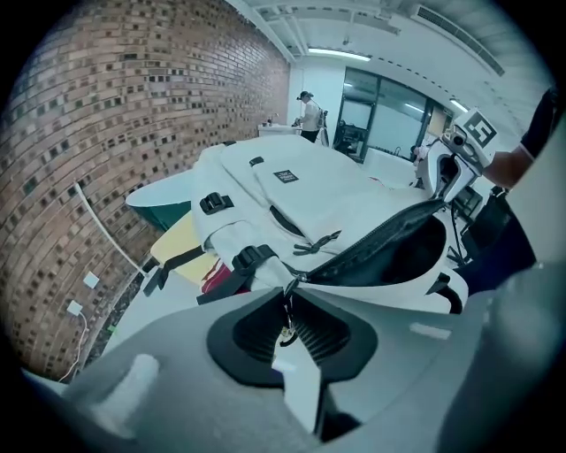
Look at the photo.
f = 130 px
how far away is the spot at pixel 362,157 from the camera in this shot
124.7 inches
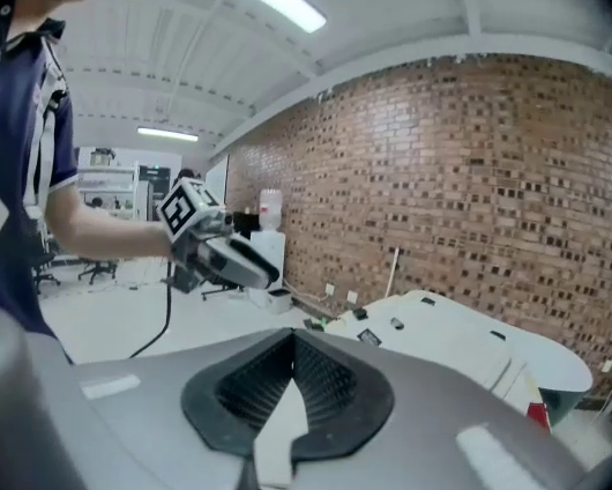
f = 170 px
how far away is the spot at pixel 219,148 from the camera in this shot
134.0 inches
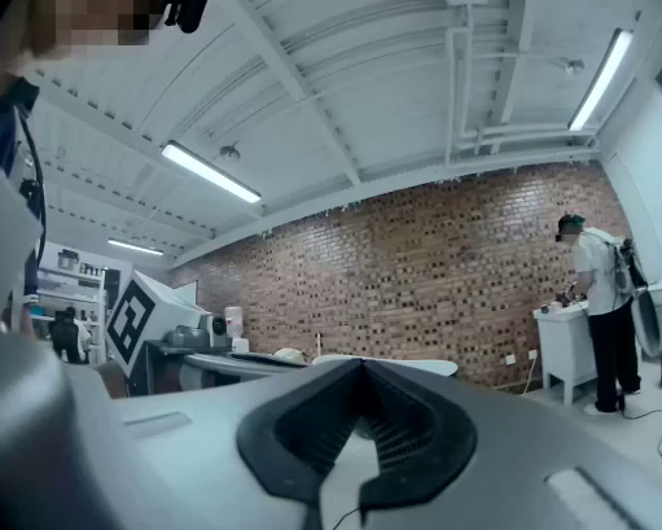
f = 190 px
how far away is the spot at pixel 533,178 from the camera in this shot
54.3 inches
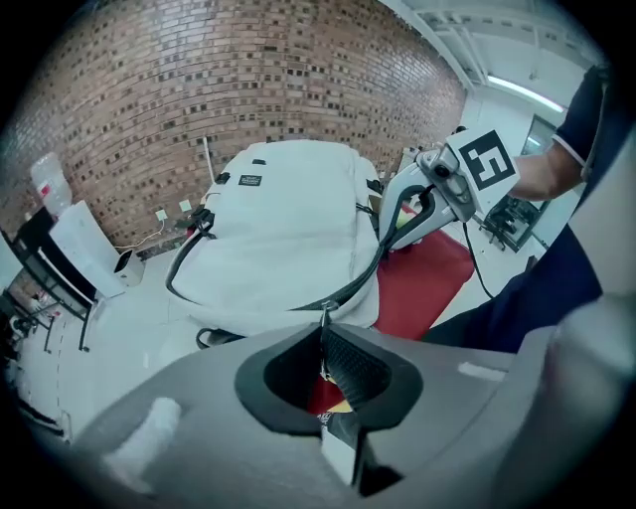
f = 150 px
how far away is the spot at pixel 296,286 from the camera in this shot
7.0 inches
